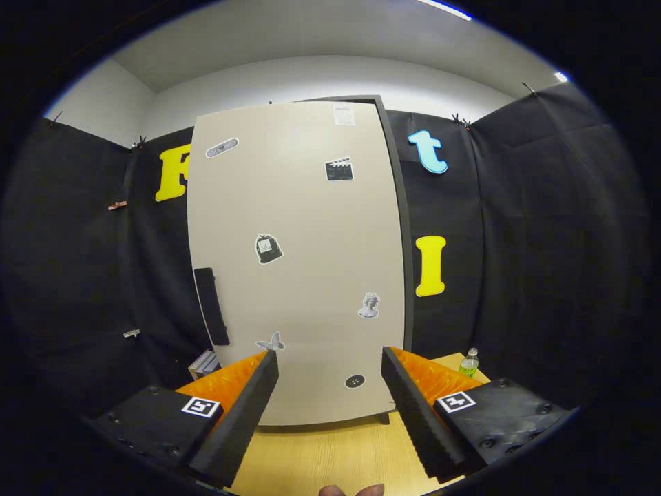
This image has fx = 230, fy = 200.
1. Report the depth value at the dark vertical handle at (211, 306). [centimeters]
29 cm
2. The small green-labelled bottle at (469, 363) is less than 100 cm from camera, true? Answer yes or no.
yes
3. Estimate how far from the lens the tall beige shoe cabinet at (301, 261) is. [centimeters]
32 cm
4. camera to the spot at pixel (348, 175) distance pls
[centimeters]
33 cm
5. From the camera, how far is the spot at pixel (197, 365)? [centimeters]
48 cm
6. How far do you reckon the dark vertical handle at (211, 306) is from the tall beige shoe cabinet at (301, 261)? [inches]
6 in
